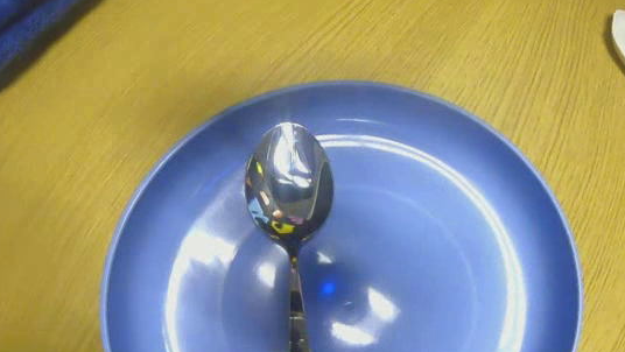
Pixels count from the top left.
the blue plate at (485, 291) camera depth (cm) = 15
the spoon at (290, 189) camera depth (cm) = 13
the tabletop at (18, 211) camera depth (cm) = 17
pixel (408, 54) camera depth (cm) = 21
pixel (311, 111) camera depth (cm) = 16
